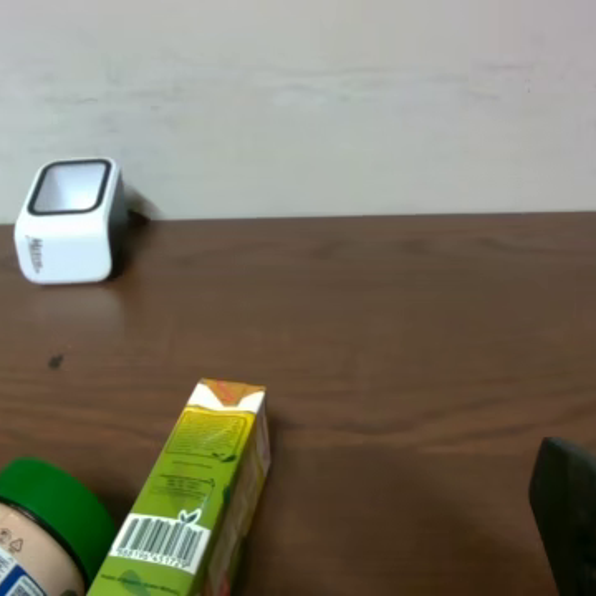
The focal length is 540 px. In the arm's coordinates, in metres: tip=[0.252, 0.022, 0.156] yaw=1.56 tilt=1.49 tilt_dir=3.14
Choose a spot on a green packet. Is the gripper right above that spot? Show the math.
Green packet: at (177, 545)
Where the gripper would land: below the picture
Error right in the picture ≈ -0.037 m
Error up in the picture ≈ 0.065 m
Picture right, in the arm's axes = (cos(yaw), sin(yaw)) = (cos(1.56), sin(1.56)) = (0.011, 1.000)
Picture up, in the arm's axes = (-sin(yaw), cos(yaw)) = (-1.000, 0.011)
Move = error right × picture right + error up × picture up = -0.037 × (0.011, 1.000) + 0.065 × (-1.000, 0.011) = (-0.065, -0.036) m
New position = tip + move = (0.252, 0.022) + (-0.065, -0.036) = (0.187, -0.014) m
Distance to move = √((-0.065)² + (-0.036)²) = 0.074 m
Lined up (within 0.02 m)? 0.074 ≥ 0.02, so no
